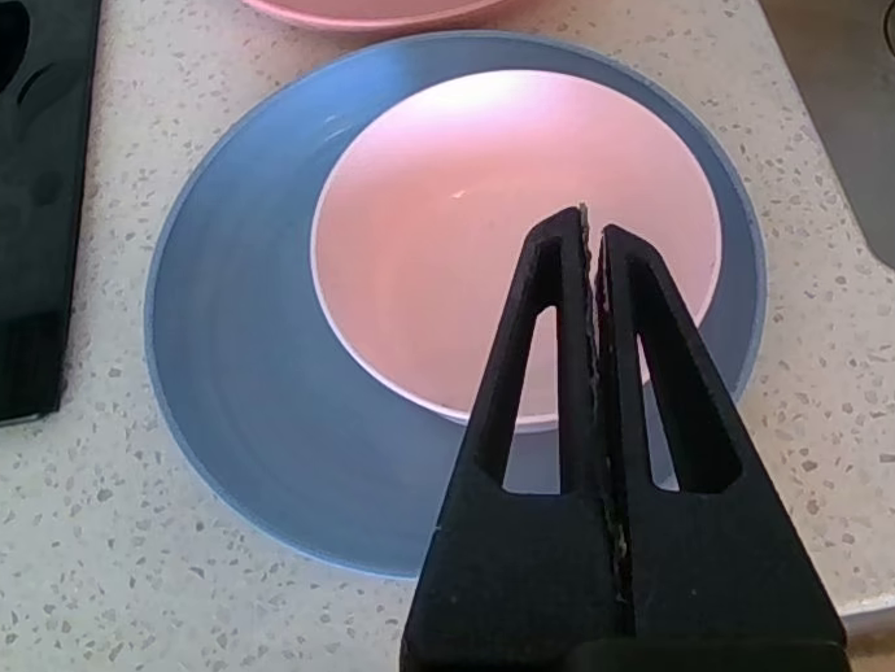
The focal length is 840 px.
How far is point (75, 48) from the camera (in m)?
0.353
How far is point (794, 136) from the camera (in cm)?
31.9
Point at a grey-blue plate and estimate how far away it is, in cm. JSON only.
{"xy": [311, 446], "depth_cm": 25.9}
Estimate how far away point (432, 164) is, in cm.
28.2
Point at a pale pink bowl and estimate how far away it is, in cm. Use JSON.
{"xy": [519, 142], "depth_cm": 28.1}
